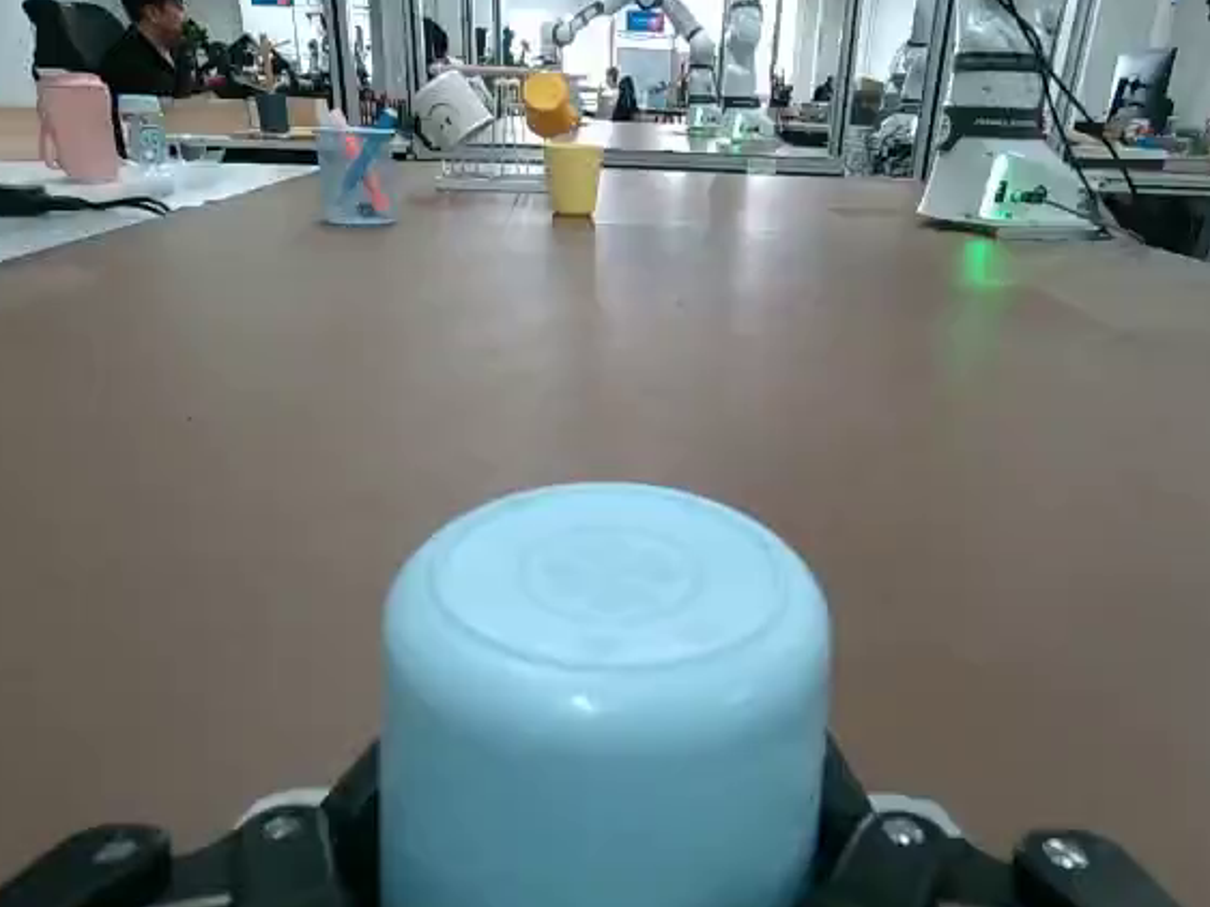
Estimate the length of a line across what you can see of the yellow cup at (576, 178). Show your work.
Physical size ~ 6.4 cm
Opposite edges: (546, 176), (597, 181)
Apparent size = sqrt((597 - 546)**2 + (181 - 176)**2) = 51 px
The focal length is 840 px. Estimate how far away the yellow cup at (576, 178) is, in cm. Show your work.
Depth = focal length * physical size / apparent size = 840 * 6.4 / 51 = 105.4 cm
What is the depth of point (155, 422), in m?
0.369
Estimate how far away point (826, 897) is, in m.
0.084
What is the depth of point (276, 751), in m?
0.191
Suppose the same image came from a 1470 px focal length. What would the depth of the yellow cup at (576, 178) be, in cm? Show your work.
Depth = focal length * physical size / apparent size = 1470 * 6.4 / 51 = 184.5 cm
